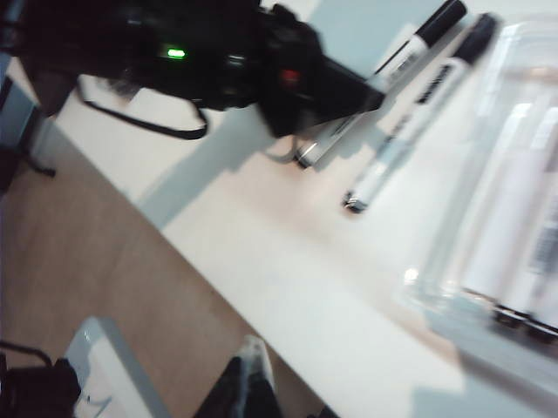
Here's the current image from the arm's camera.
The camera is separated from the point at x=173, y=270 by 4.8ft.
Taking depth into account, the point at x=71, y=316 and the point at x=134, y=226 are 1.9ft apart.
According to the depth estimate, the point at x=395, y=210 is 0.9ft from the camera.
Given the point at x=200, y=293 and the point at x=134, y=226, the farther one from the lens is the point at x=134, y=226.
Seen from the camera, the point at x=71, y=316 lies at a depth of 6.0ft.
